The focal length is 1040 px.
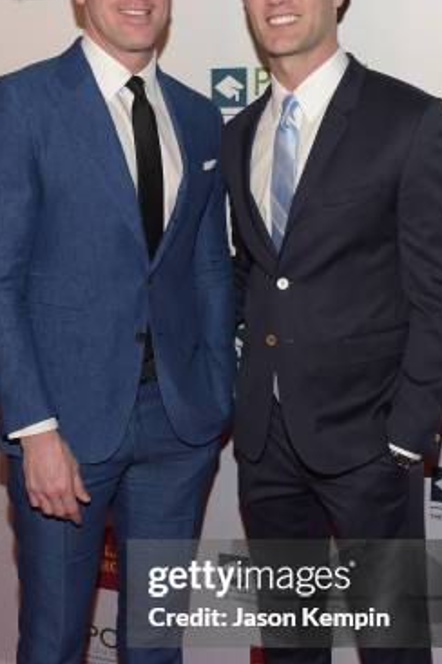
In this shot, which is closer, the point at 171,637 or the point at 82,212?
the point at 82,212

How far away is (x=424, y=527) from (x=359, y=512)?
1.06ft

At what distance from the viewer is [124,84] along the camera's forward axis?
2.35m

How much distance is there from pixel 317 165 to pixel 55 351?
699 millimetres

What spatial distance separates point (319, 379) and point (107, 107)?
2.47 ft

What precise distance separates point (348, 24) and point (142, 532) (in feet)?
4.50

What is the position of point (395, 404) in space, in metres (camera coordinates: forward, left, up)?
(2.26, -0.38, -0.16)

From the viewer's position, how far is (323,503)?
242 centimetres

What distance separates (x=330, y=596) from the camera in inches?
109

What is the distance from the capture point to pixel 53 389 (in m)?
2.32

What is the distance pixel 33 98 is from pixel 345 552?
1221 millimetres

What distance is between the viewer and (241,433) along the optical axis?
2489mm

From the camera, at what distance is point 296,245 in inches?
89.8

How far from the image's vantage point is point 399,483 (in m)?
2.35

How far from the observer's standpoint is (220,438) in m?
2.67

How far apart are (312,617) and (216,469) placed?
1.67 feet

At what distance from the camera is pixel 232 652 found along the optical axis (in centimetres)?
315

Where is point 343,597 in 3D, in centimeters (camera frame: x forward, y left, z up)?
(282, -34, -73)

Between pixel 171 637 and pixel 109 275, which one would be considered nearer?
pixel 109 275

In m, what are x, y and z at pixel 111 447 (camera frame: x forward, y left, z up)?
(2.33, 0.25, -0.26)
